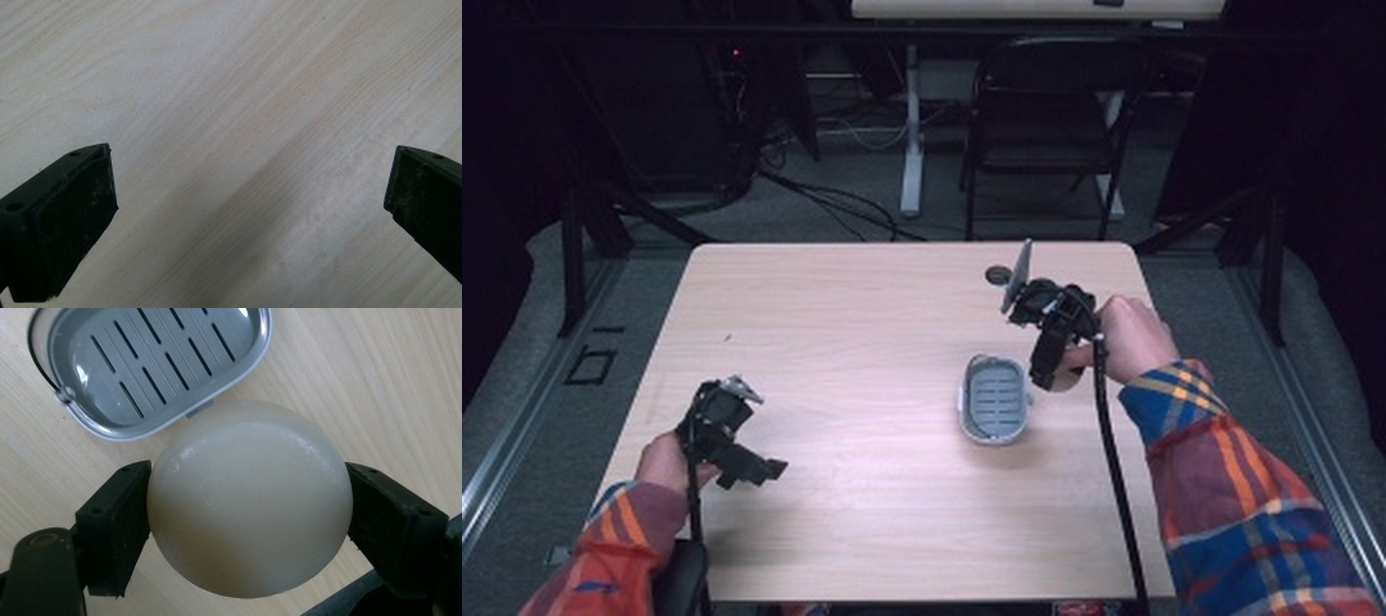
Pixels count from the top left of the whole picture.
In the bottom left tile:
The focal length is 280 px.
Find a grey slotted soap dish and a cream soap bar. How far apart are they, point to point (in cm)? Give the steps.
Grey slotted soap dish: at (156, 365), depth ≈ 18.3 cm
Cream soap bar: at (250, 497), depth ≈ 7.9 cm
Difference in the image plane ≈ 9.0 cm
Depth difference = 18.3 - 7.9 = 10.4 cm
Total distance = √(difference in the image plane² + depth difference²) = √(9.0² + 10.4²) = 13.8 cm
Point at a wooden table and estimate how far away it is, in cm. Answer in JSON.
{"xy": [399, 392], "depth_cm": 23.2}
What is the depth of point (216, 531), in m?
0.08
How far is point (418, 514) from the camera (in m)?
0.07
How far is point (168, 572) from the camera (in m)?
0.26
